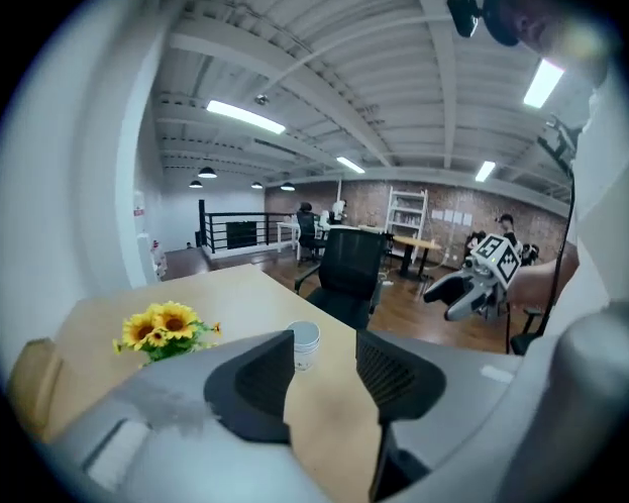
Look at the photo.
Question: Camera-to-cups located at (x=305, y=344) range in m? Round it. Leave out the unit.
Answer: 0.3

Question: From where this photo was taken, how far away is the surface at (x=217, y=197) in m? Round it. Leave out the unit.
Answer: 5.1

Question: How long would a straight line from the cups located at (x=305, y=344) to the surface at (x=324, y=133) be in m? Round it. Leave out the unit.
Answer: 3.8

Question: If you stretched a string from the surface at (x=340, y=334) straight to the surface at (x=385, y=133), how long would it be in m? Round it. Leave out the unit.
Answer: 3.6

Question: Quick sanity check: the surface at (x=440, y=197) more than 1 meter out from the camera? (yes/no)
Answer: Yes.

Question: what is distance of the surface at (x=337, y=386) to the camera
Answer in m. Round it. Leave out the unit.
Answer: 0.3

